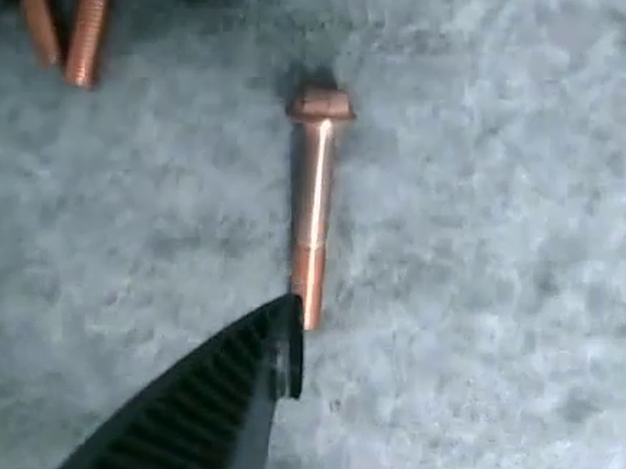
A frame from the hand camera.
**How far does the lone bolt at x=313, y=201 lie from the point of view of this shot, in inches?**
approximately 7.5 inches

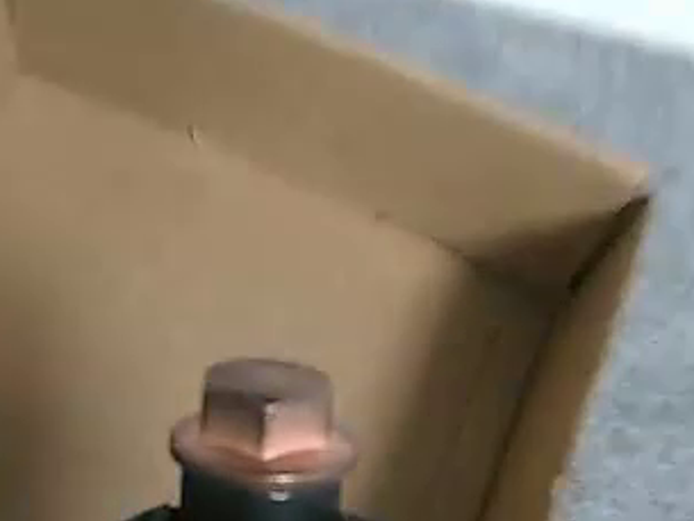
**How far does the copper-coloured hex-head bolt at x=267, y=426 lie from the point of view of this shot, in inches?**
approximately 4.3 inches

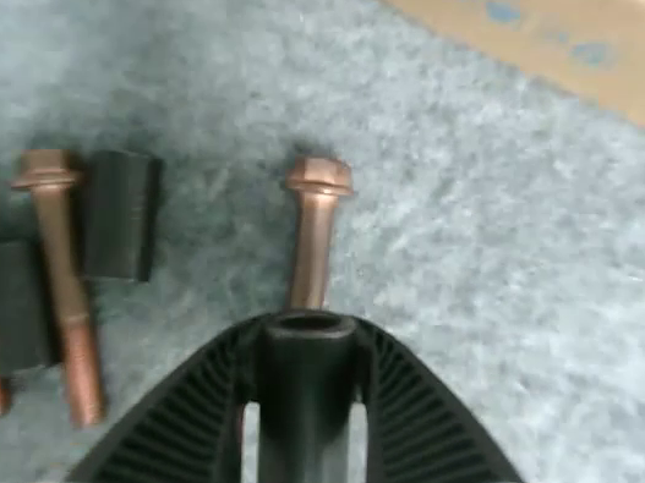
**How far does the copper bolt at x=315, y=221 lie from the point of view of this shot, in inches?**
approximately 5.6 inches

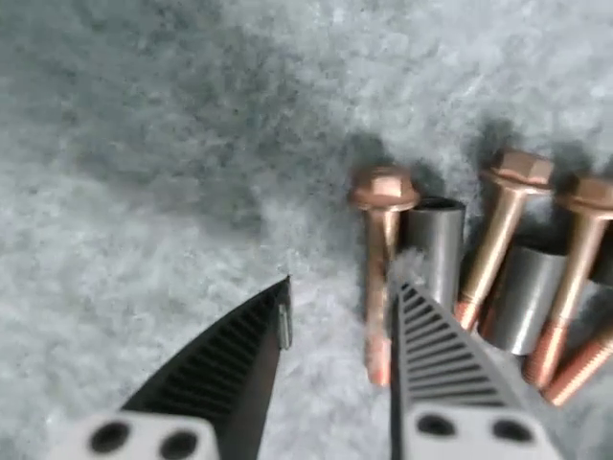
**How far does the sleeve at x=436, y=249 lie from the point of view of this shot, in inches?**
approximately 4.8 inches

